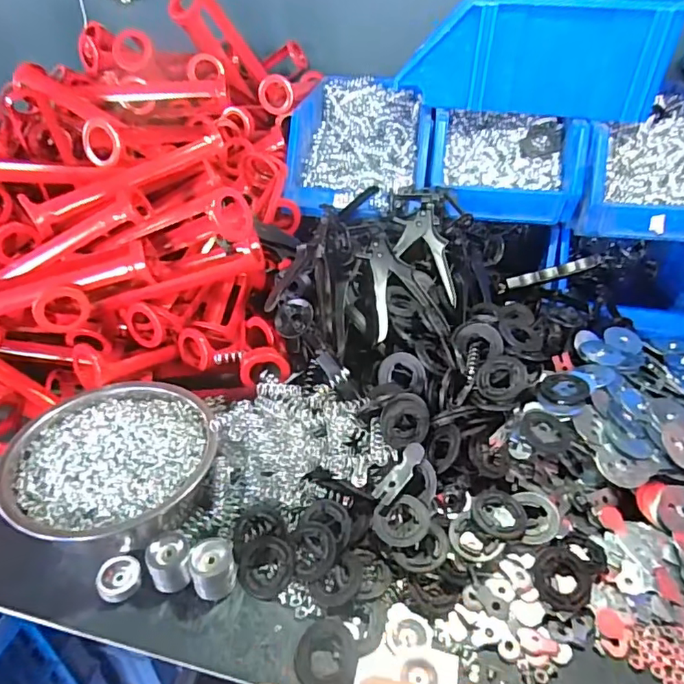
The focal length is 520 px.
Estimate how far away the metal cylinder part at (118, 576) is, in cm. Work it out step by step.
Edge pixels: (118, 555), (118, 603)
True size ≈ 4.0 cm
Size in pixels = 603 - 555 = 48 px
Distance from the camera = focal length * true size / size in pixels = 520 * 4.0 / 48 = 43.3 cm
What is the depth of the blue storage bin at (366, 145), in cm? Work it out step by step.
Edge pixels: (288, 145), (428, 145)
True size ≈ 21.6 cm
Size in pixels = 428 - 288 = 140 px
Distance from the camera = focal length * true size / size in pixels = 520 * 21.6 / 140 = 80.2 cm
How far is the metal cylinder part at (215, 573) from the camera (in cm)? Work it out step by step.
Edge pixels: (212, 537), (212, 602)
True size ≈ 5.4 cm
Size in pixels = 602 - 537 = 65 px
Distance from the camera = focal length * true size / size in pixels = 520 * 5.4 / 65 = 43.2 cm
